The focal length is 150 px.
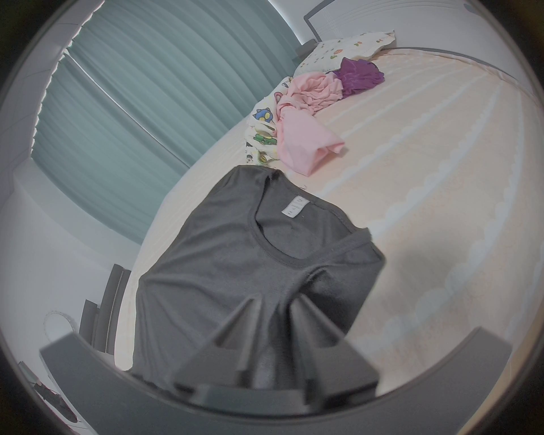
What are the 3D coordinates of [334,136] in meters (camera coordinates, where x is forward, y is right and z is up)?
(0.170, 0.083, 0.107)

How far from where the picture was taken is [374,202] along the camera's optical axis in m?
0.127

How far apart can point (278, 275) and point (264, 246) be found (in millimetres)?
41

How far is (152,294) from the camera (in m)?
0.290

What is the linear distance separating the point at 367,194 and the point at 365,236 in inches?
2.10

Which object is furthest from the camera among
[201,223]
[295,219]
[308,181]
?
[201,223]

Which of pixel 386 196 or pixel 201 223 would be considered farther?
pixel 201 223

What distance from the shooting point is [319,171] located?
0.642 feet

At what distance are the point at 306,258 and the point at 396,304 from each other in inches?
3.31

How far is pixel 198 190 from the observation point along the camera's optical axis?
1.681 ft

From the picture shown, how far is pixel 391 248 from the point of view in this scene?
98mm

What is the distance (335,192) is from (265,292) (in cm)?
13.5

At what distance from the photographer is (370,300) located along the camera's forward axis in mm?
89

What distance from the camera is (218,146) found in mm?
842

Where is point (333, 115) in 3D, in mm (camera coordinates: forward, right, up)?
(260, 132, 218)

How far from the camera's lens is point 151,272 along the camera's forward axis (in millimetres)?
366

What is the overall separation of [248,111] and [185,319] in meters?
1.592

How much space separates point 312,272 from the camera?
4.14 inches

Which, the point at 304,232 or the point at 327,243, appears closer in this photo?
the point at 327,243

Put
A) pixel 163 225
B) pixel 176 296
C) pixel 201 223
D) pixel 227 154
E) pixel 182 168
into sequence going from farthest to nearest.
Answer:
1. pixel 182 168
2. pixel 163 225
3. pixel 227 154
4. pixel 201 223
5. pixel 176 296

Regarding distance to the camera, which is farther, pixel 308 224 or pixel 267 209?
pixel 267 209

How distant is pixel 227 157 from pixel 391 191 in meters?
0.530

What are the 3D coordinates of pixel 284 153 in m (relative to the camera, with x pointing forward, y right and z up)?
(0.233, 0.021, 0.108)
